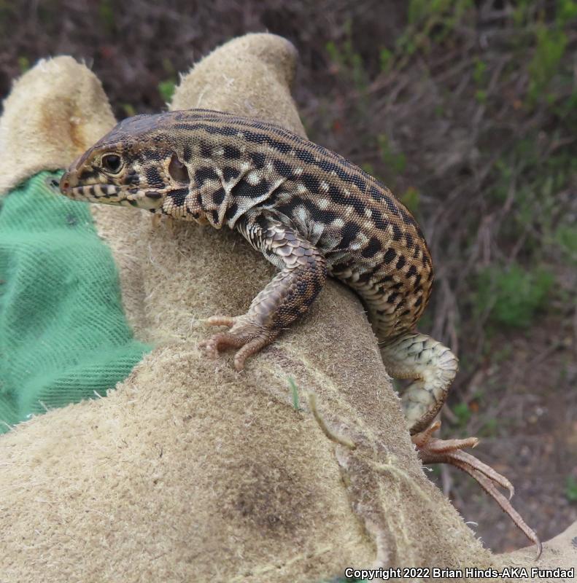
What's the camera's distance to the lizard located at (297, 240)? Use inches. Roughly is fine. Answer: About 7 in.
